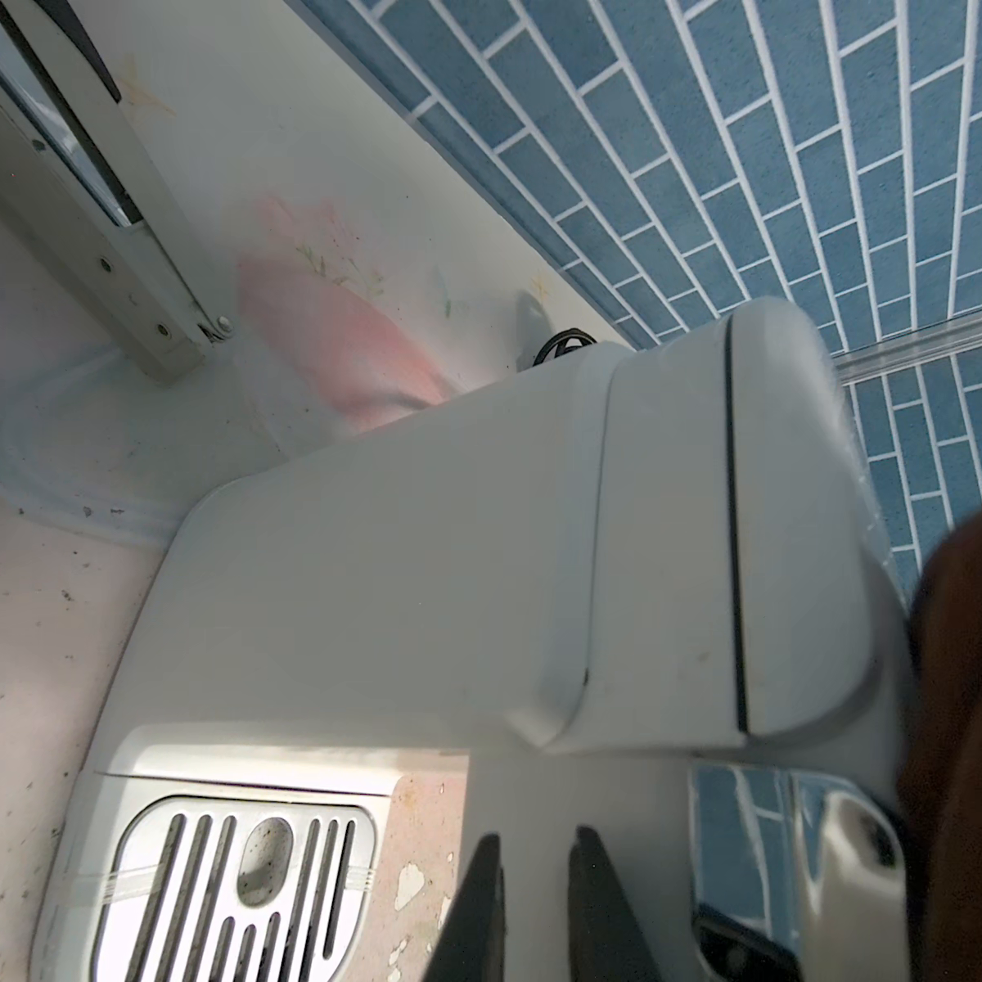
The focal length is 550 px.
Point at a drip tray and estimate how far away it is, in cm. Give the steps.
Position in the image: (236, 891)
Opposite edges: (105, 889), (368, 889)
Span in the image = 368 − 105 = 263 px
Real span ≈ 10.1 cm
Distance from the camera = focal length × real span / span in the image = 550 × 10.1 / 263 = 21.1 cm
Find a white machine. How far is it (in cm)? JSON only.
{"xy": [569, 584], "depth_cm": 10.8}
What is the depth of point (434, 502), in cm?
14.1
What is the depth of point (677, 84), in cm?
40.6
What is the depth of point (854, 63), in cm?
39.7
